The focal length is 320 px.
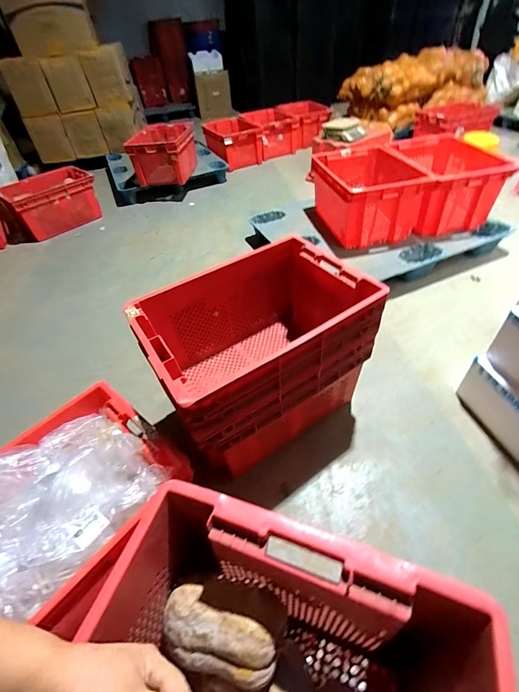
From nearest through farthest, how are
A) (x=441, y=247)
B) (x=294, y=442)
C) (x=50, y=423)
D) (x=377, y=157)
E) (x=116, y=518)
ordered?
(x=116, y=518) < (x=50, y=423) < (x=294, y=442) < (x=441, y=247) < (x=377, y=157)

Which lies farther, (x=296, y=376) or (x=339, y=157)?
(x=339, y=157)

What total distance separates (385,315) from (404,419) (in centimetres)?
51.3

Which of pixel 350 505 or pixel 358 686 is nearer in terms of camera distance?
pixel 358 686

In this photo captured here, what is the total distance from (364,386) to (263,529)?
95.3 centimetres

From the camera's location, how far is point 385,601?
35.7 cm

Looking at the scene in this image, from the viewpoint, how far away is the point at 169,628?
453 mm

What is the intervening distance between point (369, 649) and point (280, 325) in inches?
36.51

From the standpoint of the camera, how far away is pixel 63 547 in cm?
62.5

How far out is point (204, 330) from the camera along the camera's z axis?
1114 millimetres

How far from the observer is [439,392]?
1.211 metres

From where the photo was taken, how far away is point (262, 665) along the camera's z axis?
40.9 centimetres

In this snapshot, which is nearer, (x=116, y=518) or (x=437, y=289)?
(x=116, y=518)

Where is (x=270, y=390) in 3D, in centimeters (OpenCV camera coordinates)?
(2.7, 11.1, 80.9)

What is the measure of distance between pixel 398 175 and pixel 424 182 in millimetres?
533

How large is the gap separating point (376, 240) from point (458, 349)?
0.688 m

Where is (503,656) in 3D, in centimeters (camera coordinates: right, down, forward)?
(23.3, 29.7, 30.9)

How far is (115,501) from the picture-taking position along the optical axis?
74.0 cm

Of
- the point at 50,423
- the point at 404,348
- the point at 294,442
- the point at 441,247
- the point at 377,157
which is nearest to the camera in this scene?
the point at 50,423

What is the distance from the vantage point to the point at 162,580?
1.546 feet

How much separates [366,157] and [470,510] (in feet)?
5.954

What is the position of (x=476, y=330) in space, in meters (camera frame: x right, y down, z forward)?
(0.967, -0.068, 1.439)

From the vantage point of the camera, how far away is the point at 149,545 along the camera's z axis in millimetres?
428
